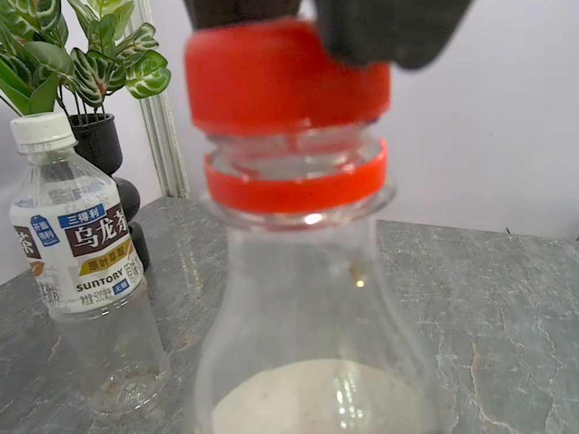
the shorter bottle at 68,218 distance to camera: 23.3 cm.
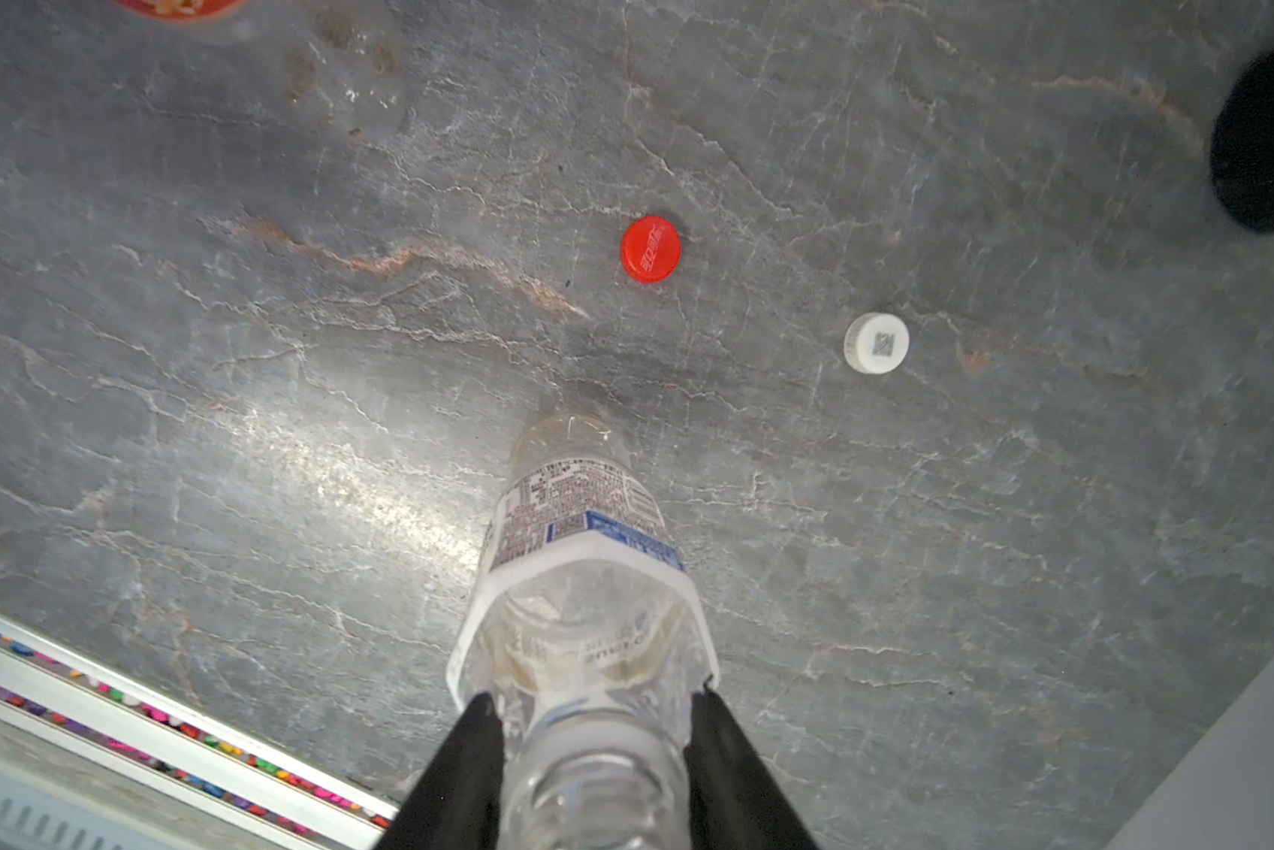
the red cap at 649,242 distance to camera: 24.8 cm.
